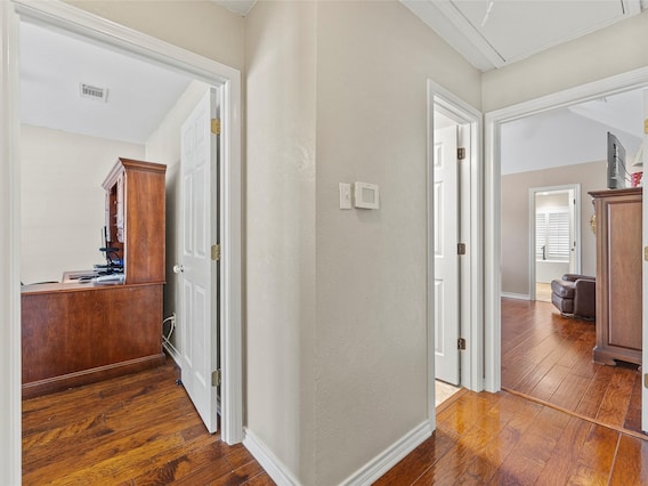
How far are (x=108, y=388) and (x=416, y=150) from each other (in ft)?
9.90

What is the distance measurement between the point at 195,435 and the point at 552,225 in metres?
8.64

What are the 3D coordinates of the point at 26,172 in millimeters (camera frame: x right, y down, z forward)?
(-3588, -852, 4009)

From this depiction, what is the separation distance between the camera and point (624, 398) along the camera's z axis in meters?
2.22

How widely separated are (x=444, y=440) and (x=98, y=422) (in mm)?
2239

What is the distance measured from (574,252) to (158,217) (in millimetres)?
7187

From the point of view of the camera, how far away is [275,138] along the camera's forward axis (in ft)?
5.31

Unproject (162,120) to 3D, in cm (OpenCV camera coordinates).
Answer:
(-183, -140, 370)

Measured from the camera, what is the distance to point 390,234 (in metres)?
1.68

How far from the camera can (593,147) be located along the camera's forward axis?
5.23 m

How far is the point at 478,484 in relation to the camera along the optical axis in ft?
4.91

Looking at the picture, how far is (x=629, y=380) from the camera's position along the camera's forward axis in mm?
2508

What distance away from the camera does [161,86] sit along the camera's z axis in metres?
2.88

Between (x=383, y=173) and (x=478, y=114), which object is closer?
(x=383, y=173)

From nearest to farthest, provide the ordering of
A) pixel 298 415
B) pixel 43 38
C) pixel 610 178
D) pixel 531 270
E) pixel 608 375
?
1. pixel 298 415
2. pixel 43 38
3. pixel 608 375
4. pixel 610 178
5. pixel 531 270

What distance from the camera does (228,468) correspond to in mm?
1690

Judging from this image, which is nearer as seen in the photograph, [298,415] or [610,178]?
[298,415]

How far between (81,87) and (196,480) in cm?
329

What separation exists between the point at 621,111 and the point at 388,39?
352 cm

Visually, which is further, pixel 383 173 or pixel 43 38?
pixel 43 38

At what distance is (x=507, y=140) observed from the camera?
5.64 meters

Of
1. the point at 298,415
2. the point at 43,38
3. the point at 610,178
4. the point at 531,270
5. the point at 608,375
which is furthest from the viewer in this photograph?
the point at 531,270

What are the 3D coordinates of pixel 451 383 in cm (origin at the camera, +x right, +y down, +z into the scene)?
(104, 115, 251)
